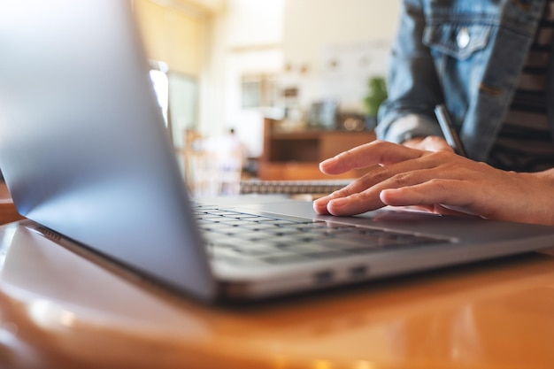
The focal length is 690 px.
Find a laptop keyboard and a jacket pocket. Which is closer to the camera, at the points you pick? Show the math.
Laptop keyboard: at (293, 237), depth ≈ 46.5 cm
Jacket pocket: at (457, 38), depth ≈ 96.0 cm
Compare the depths: 46.5 < 96.0
Closer: laptop keyboard
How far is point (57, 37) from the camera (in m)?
0.444
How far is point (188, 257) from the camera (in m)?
0.398
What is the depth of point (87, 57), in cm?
42.4
